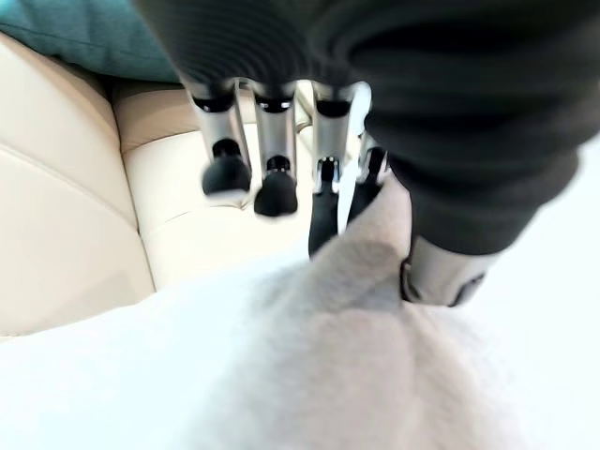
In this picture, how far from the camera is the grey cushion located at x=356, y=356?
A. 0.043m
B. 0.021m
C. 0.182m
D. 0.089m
D

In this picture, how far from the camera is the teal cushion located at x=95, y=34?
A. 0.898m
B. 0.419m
B

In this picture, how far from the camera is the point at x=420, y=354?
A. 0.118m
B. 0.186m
A

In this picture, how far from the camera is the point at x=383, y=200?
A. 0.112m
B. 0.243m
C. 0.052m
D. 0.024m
A

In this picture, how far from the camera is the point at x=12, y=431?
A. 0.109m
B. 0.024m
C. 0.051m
A

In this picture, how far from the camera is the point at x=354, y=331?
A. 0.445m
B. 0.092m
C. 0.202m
B

